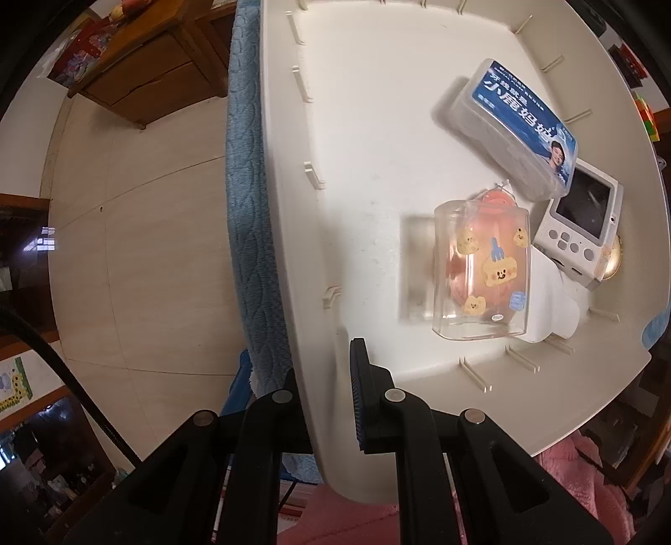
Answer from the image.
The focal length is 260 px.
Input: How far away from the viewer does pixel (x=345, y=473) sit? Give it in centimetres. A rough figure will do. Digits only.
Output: 9
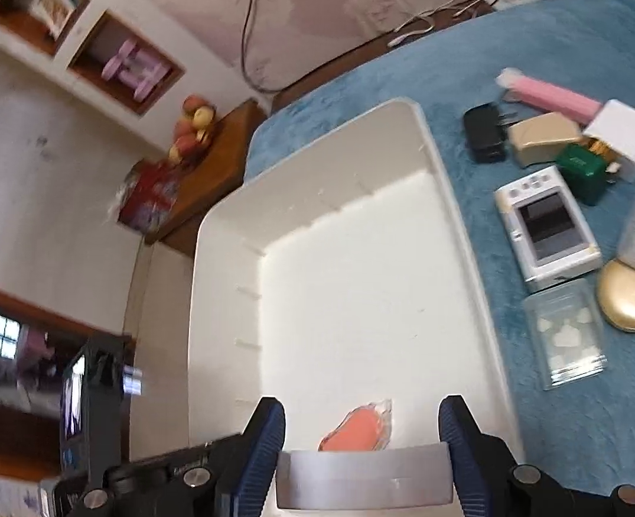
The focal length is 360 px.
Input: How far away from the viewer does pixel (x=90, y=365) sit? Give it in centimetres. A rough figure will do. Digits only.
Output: 18
